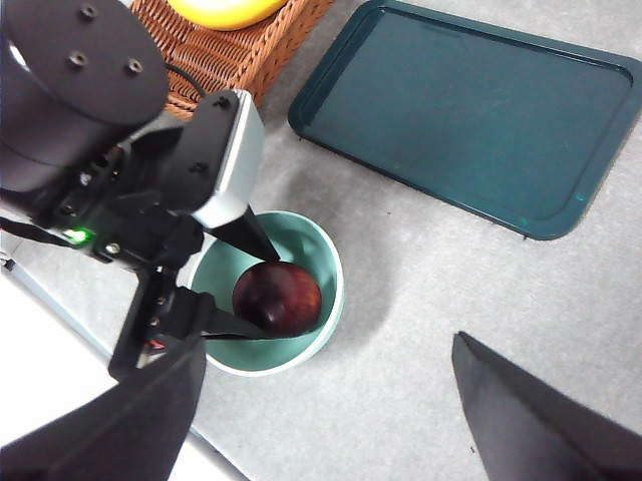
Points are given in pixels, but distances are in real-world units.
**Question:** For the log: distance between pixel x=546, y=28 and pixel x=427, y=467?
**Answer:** 36.3 cm

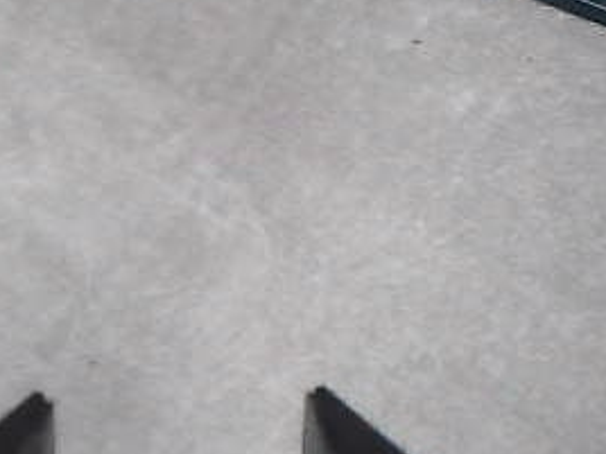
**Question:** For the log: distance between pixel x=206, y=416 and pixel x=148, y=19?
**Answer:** 14.0 cm

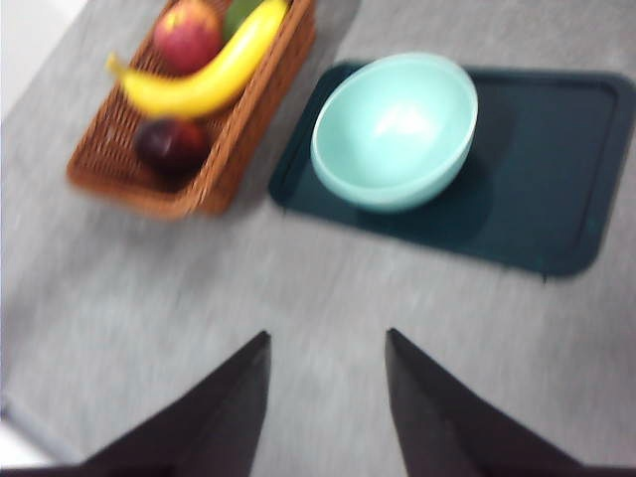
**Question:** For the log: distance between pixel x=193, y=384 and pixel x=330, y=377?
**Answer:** 11.9 cm

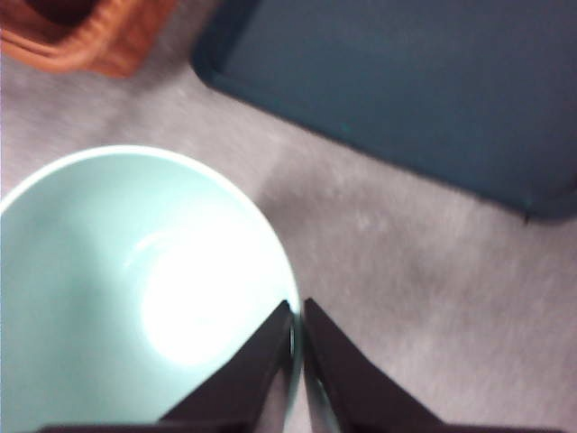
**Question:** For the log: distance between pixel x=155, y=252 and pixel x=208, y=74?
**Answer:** 15.5 cm

